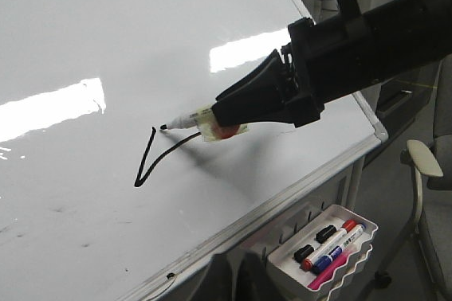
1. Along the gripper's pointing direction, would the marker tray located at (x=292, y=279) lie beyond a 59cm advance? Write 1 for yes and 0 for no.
0
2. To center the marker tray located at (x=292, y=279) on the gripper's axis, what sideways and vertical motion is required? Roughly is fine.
Right by 8cm, down by 26cm.
